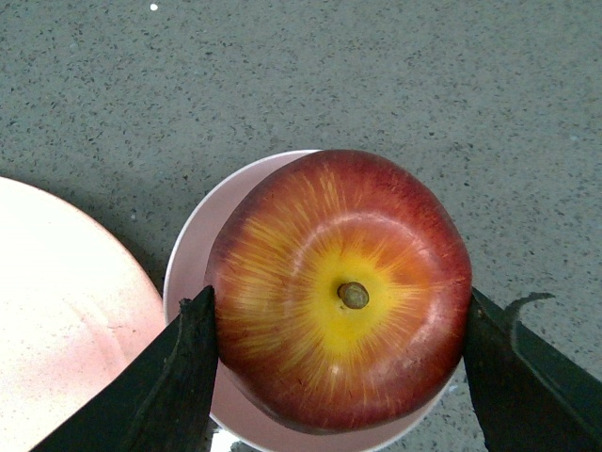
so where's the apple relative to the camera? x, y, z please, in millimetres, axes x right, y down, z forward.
(10, 10, 90)
